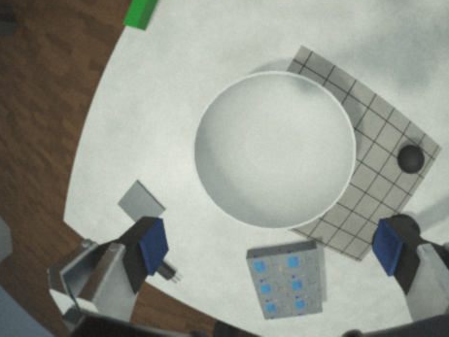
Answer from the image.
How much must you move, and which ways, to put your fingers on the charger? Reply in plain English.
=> Looks like 0.181 meters to the left, 0.232 meters down and 0.226 meters forward.
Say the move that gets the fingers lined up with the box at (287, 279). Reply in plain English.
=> Move the gripper 0.033 meters to the right and 0.218 meters down.
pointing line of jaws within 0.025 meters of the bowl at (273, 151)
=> yes
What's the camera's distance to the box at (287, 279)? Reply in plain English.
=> Roughly 0.371 meters from the viewpoint.
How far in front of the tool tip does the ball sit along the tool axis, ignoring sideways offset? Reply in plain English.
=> 0.190 meters forward.
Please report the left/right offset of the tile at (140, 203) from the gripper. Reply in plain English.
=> 0.210 meters to the left or so.
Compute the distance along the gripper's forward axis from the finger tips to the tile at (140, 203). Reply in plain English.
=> Roughly 0.234 meters ahead of the tips.
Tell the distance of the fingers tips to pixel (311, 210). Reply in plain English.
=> Around 0.207 meters, I'd say.
